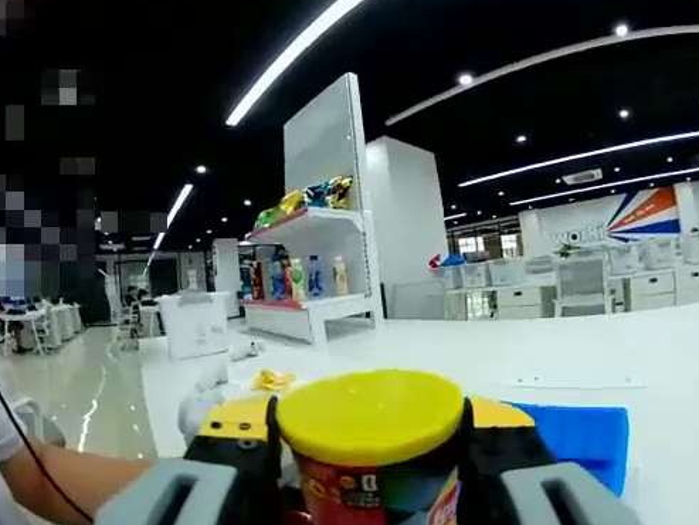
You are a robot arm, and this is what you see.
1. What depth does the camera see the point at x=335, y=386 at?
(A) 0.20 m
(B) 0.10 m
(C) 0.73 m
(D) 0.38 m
(B)
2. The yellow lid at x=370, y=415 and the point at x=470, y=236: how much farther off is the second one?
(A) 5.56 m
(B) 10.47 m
(A)
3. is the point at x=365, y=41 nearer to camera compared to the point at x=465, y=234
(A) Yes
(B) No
(A)
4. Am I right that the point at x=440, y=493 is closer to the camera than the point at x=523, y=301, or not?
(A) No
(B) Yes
(B)
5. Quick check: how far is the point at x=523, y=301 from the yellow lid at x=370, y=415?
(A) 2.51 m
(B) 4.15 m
(A)
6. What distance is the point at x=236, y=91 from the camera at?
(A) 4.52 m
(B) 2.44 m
(B)
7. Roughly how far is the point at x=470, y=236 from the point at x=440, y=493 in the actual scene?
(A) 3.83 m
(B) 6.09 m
(B)
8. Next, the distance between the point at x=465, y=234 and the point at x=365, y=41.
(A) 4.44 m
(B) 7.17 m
(A)
